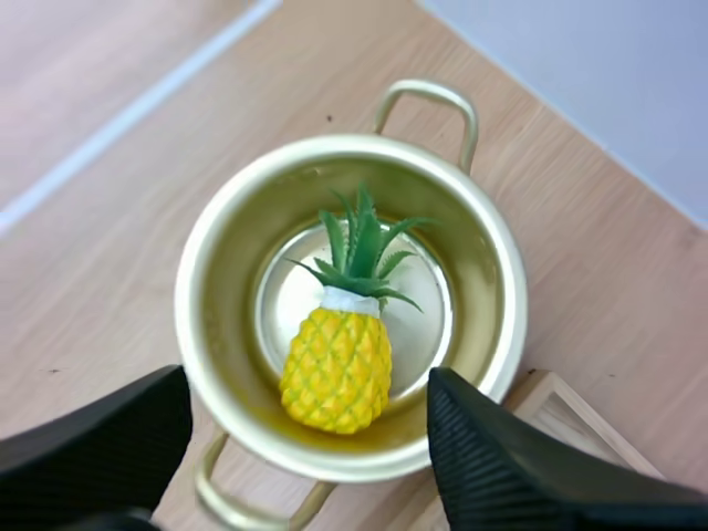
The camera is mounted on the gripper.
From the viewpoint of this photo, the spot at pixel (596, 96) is 26.5 cm away.
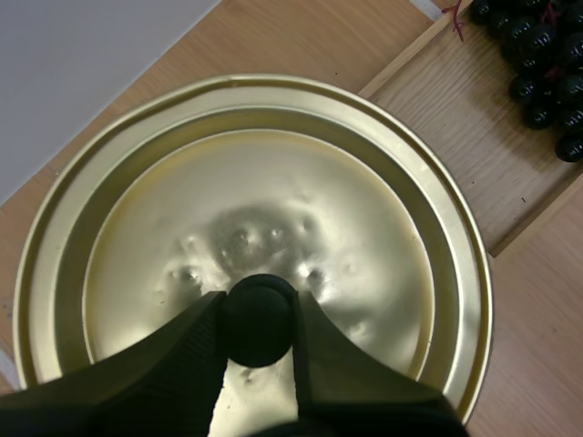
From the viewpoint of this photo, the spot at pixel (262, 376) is 13.2 cm away.
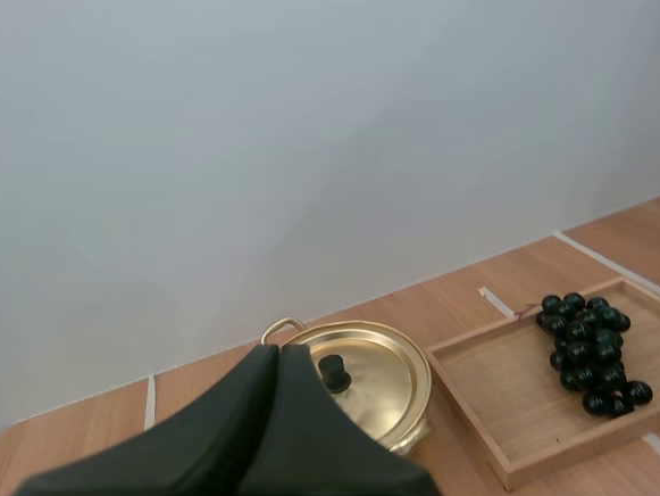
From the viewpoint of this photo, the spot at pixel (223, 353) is 58.7 cm away.
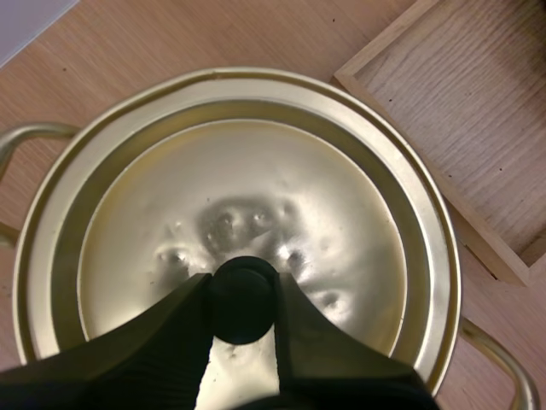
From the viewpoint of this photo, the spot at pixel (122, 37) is 20.5 cm away.
